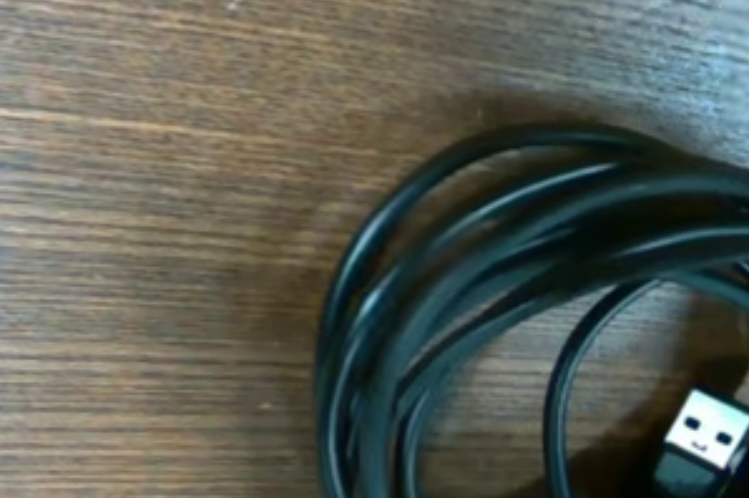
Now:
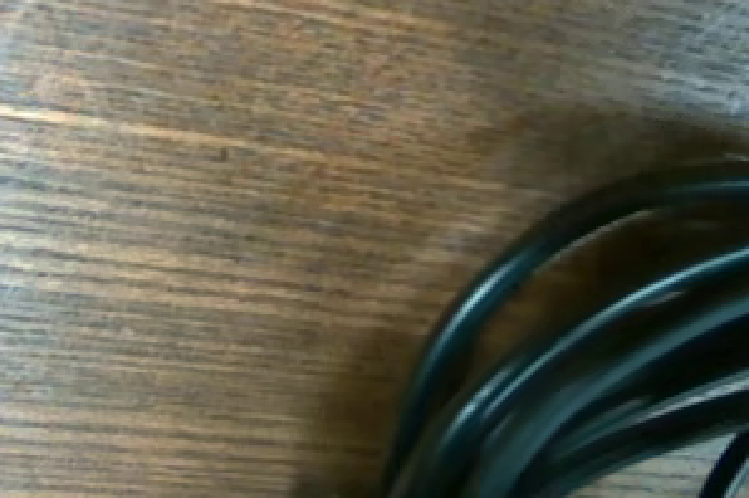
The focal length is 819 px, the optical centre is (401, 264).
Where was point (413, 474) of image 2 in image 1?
[323, 368]
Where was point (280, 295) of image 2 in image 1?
[215, 243]
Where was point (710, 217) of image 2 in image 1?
[529, 168]
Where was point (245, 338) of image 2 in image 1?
[190, 278]
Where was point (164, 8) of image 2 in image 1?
[119, 33]
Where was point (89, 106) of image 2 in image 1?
[66, 107]
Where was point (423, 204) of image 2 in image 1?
[318, 169]
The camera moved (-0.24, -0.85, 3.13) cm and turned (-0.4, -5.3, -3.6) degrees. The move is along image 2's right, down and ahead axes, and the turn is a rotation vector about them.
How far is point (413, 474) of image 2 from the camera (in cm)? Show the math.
In image 1: (323, 368)
Lens distortion: small
With the camera's turn undone = (323, 368) rotated by (0.4, 5.3, 3.6) degrees = (393, 359)
Shift in y = 359 - 474 = -115 px
Pixels from centre = 359 - 264 = 95 px
Depth = (focal length * move down - pixels from centre * move ahead) / shift = (819 * (-0.85) - 95 * 3.13) / (-115) = (-696.15 - 297.35) / (-115) = -993.5 / (-115) = 8.6 cm
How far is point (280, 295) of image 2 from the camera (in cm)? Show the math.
In image 1: (215, 243)
Lens distortion: small
With the camera's turn undone = (215, 243) rotated by (0.4, 5.3, 3.6) degrees = (295, 229)
Shift in y = 229 - 295 = -66 px
Pixels from centre = 229 - 264 = -35 px
Depth = (focal length * move down - pixels from centre * move ahead) / shift = (819 * (-0.85) - (-35) * 3.13) / (-66) = (-696.15 - (-109.55)) / (-66) = -586.6 / (-66) = 8.9 cm
